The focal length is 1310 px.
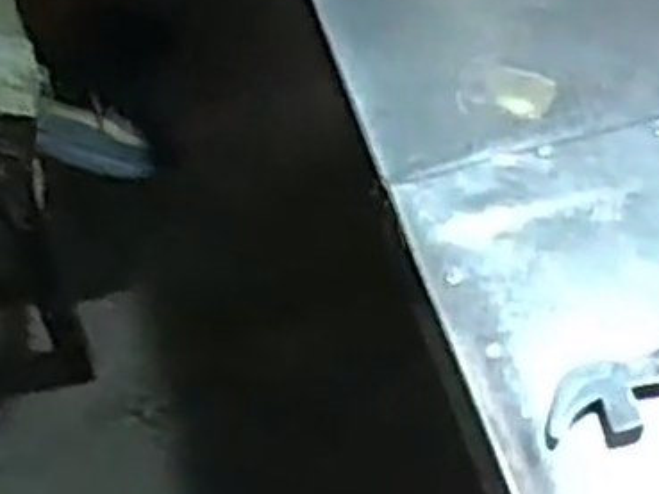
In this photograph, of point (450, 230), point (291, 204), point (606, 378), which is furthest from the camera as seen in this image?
point (291, 204)

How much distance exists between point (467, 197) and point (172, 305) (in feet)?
2.490

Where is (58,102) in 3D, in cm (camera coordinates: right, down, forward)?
(-26.8, -14.5, 133.9)

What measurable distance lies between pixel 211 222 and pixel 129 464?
0.917ft

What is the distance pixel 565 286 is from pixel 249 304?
0.789 meters

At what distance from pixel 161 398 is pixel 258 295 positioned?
0.153 m

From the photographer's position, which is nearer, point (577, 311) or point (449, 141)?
point (577, 311)

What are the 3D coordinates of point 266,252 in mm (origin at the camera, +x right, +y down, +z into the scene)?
(-67, 5, 1445)

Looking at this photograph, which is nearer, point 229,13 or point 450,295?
point 450,295

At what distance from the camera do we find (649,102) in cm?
77.3

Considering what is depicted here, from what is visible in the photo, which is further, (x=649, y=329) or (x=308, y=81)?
(x=308, y=81)

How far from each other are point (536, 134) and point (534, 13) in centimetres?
9.7

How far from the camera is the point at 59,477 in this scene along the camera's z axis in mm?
1458

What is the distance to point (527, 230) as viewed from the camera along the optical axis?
2.371ft

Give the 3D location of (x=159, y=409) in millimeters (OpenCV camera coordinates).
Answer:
(-182, 176, 1471)

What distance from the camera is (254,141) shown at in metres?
1.397

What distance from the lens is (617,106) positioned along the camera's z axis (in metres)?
0.777

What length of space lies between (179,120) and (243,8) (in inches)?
6.65

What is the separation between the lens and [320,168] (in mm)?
1415

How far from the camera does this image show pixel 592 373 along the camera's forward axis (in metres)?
0.656

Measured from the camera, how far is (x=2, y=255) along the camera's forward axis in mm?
1393

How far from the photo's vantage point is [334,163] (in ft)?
4.636

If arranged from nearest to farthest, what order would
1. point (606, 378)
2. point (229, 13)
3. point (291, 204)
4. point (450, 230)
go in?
point (606, 378) < point (450, 230) < point (229, 13) < point (291, 204)
